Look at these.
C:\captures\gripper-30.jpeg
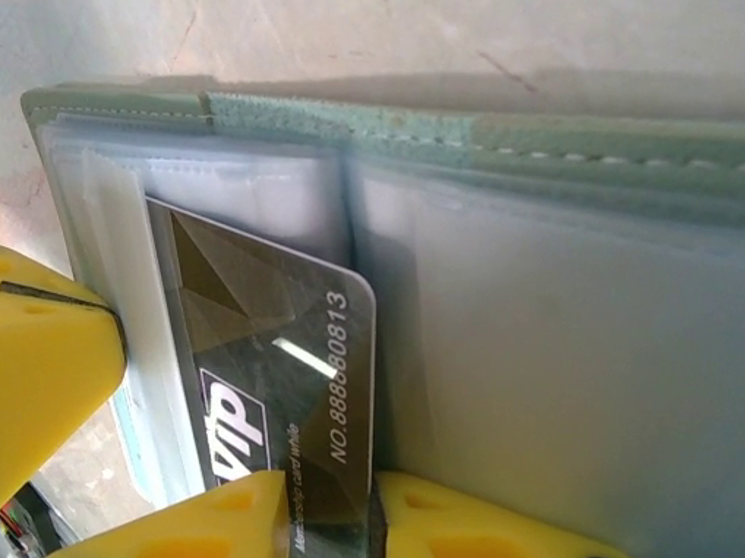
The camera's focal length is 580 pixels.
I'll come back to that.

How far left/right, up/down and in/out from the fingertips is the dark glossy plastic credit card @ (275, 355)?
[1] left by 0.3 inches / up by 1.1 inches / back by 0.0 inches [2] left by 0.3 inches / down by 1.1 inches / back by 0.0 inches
[1] left by 0.3 inches / up by 1.1 inches / back by 0.0 inches
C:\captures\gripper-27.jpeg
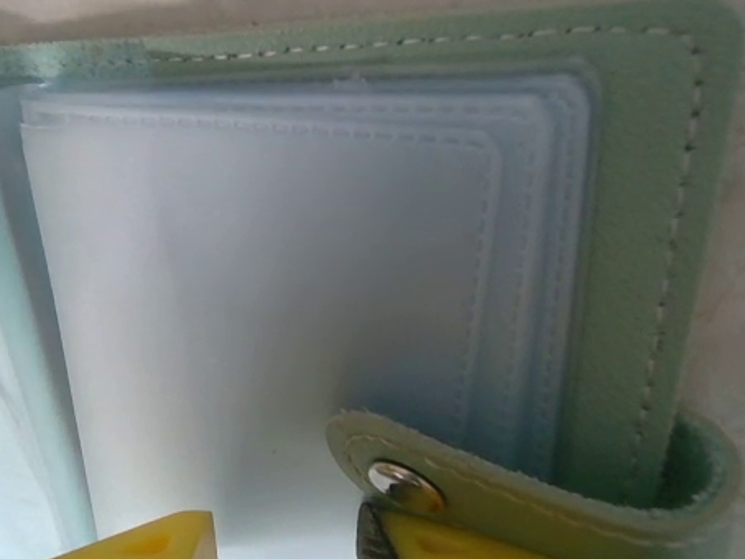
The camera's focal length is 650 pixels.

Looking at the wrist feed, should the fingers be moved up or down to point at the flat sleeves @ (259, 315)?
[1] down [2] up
[2] up
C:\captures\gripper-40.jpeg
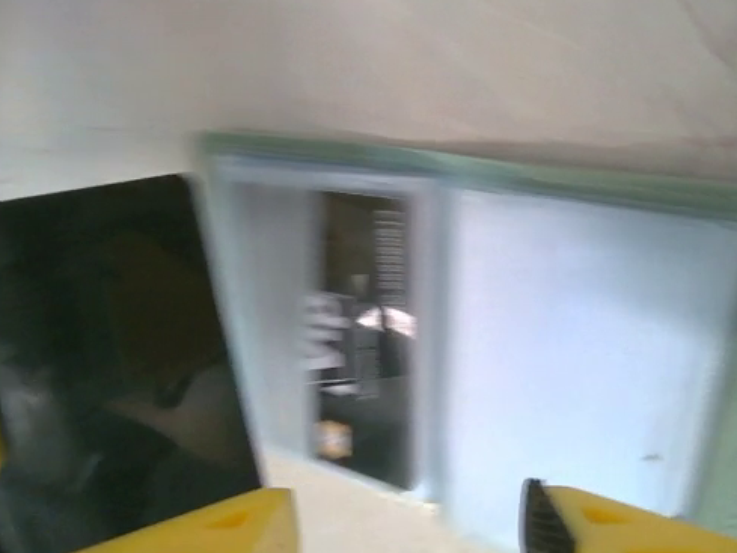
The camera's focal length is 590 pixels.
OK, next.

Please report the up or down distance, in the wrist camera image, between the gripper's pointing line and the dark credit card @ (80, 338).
up by 0.4 inches
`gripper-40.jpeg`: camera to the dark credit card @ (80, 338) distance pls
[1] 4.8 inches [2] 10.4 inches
[1] 4.8 inches
